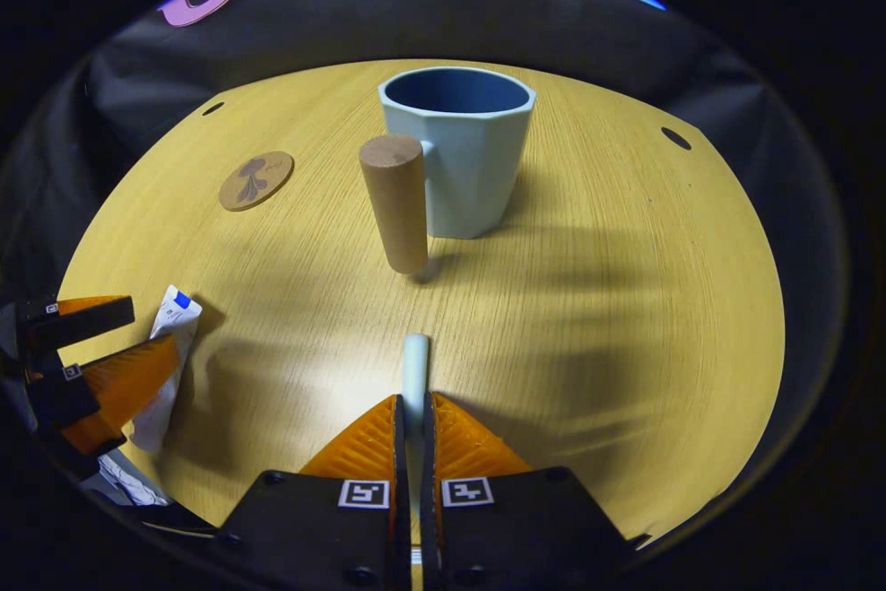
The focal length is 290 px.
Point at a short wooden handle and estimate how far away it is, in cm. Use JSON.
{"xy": [391, 152], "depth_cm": 8.7}
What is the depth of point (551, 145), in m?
0.220
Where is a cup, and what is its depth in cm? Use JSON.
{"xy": [459, 108], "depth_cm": 14.8}
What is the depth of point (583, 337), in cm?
15.1
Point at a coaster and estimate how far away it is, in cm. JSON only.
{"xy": [259, 176], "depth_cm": 23.0}
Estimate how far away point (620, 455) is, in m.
0.115
